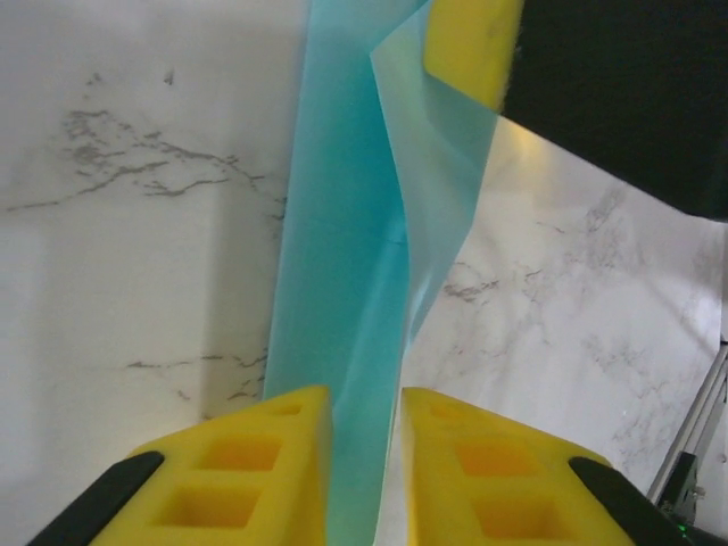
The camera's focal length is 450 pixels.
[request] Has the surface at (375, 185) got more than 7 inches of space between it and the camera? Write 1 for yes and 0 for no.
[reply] 0
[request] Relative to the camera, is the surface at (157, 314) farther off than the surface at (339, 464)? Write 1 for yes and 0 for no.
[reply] 0
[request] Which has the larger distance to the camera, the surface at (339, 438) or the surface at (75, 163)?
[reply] surface at (339, 438)
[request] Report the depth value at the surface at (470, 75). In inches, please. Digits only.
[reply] 3.1
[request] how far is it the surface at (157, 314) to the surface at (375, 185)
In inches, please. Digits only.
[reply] 2.1
